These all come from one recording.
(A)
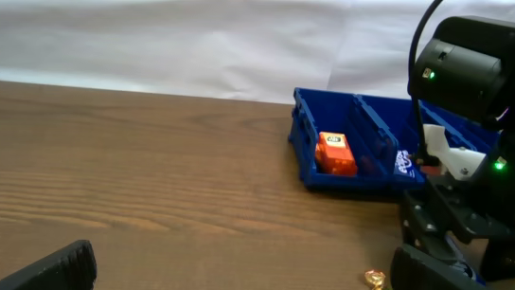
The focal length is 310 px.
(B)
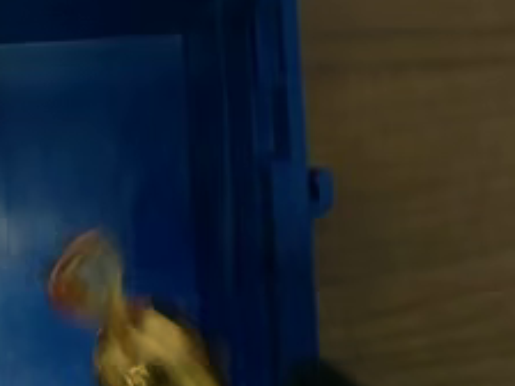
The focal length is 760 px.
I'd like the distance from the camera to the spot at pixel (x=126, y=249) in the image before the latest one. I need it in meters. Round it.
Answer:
It's 0.29 m away.
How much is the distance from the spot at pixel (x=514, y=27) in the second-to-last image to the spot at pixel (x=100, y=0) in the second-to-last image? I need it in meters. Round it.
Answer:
Roughly 0.56 m in a straight line.
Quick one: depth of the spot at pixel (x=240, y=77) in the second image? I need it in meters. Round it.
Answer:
Roughly 0.16 m.
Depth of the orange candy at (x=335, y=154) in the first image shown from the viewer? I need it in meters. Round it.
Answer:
0.40 m or so.
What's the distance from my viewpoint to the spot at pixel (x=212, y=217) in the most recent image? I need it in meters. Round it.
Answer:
The depth is 0.19 m.
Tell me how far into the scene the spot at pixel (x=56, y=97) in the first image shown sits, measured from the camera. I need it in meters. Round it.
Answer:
Looks like 0.54 m.
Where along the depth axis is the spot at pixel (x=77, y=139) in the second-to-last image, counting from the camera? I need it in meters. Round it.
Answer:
Roughly 0.43 m.
